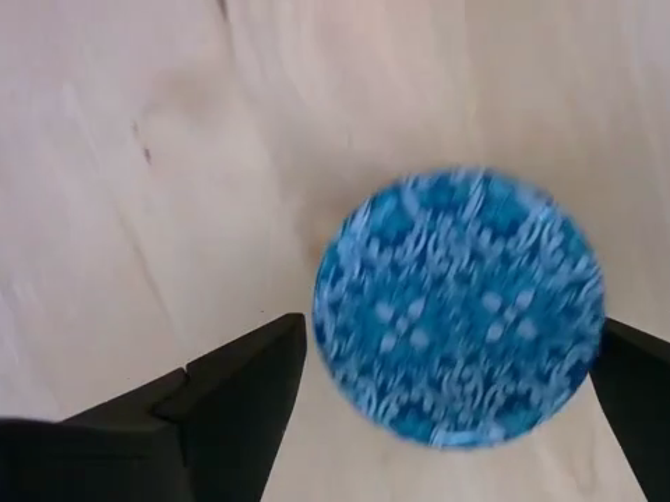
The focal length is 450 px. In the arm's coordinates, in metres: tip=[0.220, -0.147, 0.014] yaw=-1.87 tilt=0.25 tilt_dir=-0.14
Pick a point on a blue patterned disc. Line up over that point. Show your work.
Blue patterned disc: at (457, 307)
Going straight down, the gripper lands at: (443, 334)
Offset right in the image ≈ 0.002 m
Offset up in the image ≈ 0.010 m
Image right, in the arm's axes = (cos(yaw), sin(yaw)) = (cos(-1.87), sin(-1.87)) = (-0.295, -0.956)
Image up, in the arm's axes = (-sin(yaw), cos(yaw)) = (0.956, -0.295)
Move = offset right × image right + offset up × image up = 0.002 × (-0.295, -0.956) + 0.010 × (0.956, -0.295) = (0.009, -0.005) m
New position = tip + move = (0.220, -0.147) + (0.009, -0.005) = (0.229, -0.152) m
Length of the move = √(0.009² + (-0.005)²) = 0.010 m
Lined up to begin with (within 0.02 m)? 0.010 < 0.02, so yes
